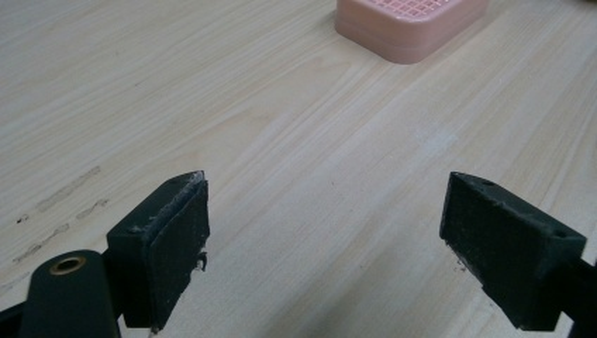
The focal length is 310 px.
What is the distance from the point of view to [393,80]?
22.5 centimetres

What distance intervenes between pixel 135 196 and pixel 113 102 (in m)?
0.092

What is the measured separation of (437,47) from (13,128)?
0.322 meters

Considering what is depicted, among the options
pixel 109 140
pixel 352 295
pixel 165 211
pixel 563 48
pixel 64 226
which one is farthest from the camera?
pixel 563 48

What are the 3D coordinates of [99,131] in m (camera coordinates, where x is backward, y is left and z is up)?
(-0.213, 0.140, 0.026)

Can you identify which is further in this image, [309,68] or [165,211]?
[309,68]

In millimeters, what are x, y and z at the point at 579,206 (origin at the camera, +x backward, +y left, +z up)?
(-164, -152, -20)

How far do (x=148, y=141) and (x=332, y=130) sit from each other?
12.4 cm

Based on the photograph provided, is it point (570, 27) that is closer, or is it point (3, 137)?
point (3, 137)

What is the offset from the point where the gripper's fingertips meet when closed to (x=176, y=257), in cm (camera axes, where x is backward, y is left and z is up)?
(3.9, 3.9, -1.4)

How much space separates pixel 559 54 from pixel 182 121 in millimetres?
287

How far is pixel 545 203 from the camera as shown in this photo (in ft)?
0.545

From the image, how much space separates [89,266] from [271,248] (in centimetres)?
10.6

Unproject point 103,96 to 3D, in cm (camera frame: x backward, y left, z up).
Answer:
(-23.2, 15.0, 5.6)

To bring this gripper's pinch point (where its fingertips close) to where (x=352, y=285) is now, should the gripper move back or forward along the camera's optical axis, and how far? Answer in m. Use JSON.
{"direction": "forward", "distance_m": 0.035}

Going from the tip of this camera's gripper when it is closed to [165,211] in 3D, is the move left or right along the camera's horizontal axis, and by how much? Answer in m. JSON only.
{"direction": "left", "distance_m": 0.041}

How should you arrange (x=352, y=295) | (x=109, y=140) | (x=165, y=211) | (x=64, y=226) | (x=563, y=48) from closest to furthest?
(x=165, y=211) < (x=352, y=295) < (x=64, y=226) < (x=109, y=140) < (x=563, y=48)

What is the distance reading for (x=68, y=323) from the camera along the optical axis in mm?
48

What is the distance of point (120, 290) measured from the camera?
0.065 metres

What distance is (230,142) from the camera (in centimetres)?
20.1

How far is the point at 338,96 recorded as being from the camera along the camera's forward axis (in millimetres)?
219

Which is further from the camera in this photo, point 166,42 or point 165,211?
point 166,42

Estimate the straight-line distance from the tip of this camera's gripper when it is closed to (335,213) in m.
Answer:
0.059

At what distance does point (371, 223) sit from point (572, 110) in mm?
162

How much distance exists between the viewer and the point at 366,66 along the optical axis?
0.771ft

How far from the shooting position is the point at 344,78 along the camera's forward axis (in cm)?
23.0

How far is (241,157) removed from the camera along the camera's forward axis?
194 millimetres
